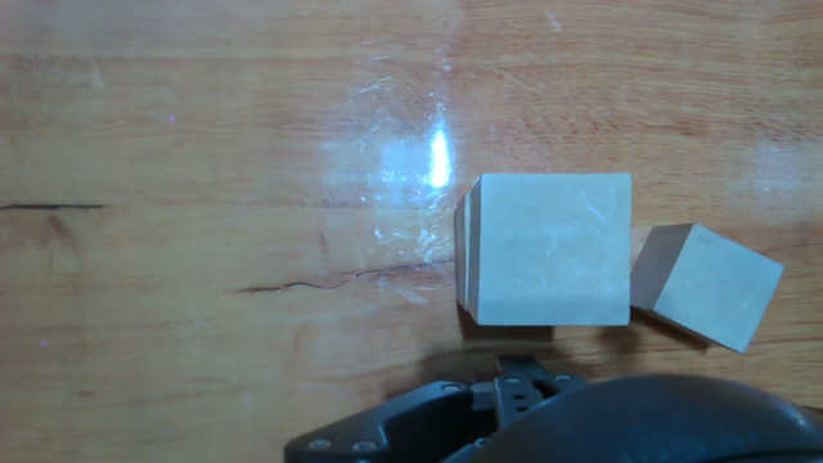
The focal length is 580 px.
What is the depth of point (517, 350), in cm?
40.0
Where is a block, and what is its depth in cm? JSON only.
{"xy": [704, 282], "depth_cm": 33.9}
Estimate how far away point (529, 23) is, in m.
0.40
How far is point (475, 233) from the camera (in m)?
0.24
